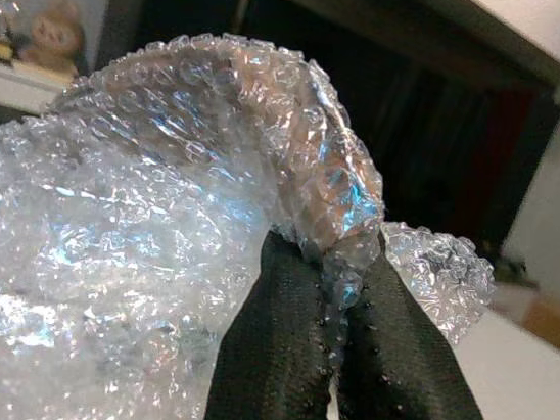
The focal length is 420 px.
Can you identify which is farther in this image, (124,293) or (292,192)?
(124,293)

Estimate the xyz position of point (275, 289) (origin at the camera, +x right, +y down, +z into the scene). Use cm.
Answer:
(-0.1, 1.3, 6.6)

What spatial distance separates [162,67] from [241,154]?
0.033 m

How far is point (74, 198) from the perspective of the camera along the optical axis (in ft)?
0.406

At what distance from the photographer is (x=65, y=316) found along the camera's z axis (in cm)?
11.4

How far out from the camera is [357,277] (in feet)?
0.228

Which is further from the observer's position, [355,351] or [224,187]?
[224,187]

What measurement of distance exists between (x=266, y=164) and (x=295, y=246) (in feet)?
0.066

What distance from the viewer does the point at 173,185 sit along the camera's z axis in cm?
12.3

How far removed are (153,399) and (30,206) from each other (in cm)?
6.4

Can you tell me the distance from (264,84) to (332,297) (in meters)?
0.050

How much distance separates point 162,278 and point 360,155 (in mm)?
73

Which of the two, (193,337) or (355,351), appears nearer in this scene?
(355,351)

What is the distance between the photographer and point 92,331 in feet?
0.375

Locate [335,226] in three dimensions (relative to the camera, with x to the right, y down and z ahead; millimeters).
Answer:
(10, 3, 72)

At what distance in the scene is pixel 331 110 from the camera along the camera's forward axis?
87mm

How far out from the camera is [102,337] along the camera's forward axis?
0.375 feet

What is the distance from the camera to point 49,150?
122 mm

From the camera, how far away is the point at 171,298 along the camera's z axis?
0.121 meters

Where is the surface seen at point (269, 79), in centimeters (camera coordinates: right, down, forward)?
(-0.2, -2.9, 9.3)
